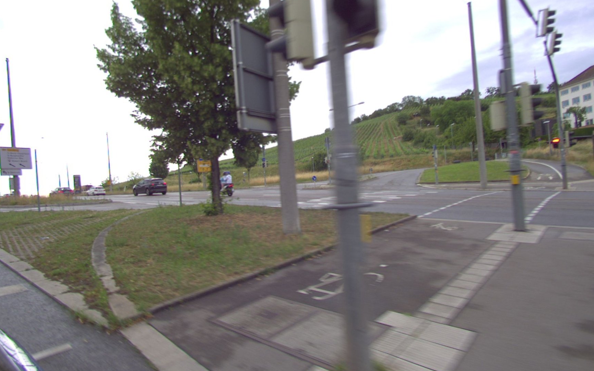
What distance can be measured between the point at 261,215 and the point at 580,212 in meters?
8.63

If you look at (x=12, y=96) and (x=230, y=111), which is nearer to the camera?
(x=230, y=111)

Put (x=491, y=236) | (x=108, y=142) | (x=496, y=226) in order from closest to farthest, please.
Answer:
(x=491, y=236) → (x=496, y=226) → (x=108, y=142)

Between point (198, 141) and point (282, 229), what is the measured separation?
14.7 ft

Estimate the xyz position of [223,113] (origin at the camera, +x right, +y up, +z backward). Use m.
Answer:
(-2.12, 2.02, -9.79)

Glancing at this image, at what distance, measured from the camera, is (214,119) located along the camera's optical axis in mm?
9604

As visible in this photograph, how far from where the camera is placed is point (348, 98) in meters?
2.31

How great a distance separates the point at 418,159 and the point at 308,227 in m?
63.7

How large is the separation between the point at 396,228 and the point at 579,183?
60.3ft

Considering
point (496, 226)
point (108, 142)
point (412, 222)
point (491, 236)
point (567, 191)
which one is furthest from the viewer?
point (108, 142)

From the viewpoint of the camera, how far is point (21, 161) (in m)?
28.3

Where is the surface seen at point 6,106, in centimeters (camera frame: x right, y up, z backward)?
(-2440, 646, -2801)

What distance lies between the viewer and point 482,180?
26870 mm

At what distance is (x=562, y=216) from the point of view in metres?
8.69

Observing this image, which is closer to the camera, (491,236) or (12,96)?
(491,236)

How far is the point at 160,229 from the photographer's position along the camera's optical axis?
8.73 meters

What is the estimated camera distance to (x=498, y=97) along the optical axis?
24.4 ft

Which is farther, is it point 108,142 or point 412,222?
point 108,142

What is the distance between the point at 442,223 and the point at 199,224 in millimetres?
6283

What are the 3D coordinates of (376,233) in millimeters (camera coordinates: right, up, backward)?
(1751, -1022, -7580)

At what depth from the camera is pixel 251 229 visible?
8.39 m

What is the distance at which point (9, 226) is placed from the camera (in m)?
11.1

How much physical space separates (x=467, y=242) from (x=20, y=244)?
9921mm
